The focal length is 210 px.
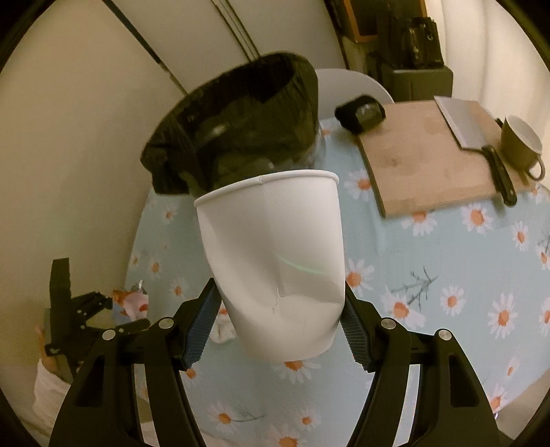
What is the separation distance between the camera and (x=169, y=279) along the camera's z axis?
0.38m

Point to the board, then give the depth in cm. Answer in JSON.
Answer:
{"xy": [430, 151], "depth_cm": 25.9}

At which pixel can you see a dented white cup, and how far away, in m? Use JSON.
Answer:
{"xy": [275, 261], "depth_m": 0.084}

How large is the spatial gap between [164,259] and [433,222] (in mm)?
494

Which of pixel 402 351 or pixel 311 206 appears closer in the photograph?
pixel 402 351

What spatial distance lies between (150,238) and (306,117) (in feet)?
1.47

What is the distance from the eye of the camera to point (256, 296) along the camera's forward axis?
8.9 centimetres

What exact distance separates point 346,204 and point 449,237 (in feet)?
0.54

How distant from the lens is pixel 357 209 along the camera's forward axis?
29.1 cm

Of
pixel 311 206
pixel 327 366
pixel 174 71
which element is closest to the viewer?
pixel 311 206

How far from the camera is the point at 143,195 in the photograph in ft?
1.91

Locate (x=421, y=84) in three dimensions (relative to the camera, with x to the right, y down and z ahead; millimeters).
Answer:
(613, -598, 562)

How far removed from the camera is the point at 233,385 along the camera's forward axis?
0.24 metres

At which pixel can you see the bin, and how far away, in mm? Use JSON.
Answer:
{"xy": [241, 120], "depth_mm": 173}

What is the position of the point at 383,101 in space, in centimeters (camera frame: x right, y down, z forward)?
(24.0, -28.1, 36.0)

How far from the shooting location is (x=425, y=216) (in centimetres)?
24.3

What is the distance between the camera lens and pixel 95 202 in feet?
1.36

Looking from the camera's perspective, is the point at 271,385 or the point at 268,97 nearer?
the point at 271,385

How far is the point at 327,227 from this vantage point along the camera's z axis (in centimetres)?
8.6

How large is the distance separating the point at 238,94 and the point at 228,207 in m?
0.36
